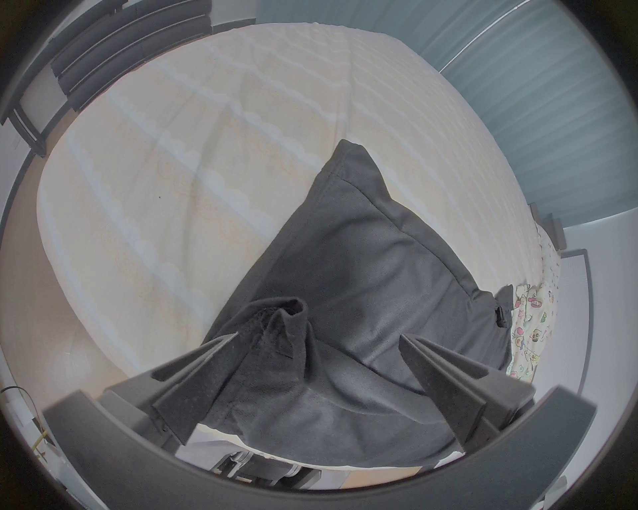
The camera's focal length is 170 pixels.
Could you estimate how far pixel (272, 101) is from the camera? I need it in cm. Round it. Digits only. 15
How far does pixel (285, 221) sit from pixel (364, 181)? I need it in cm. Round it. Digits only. 8
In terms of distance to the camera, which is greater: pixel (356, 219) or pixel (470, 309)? pixel (470, 309)
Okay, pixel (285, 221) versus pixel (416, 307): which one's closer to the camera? pixel (285, 221)
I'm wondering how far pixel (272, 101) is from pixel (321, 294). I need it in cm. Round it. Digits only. 21
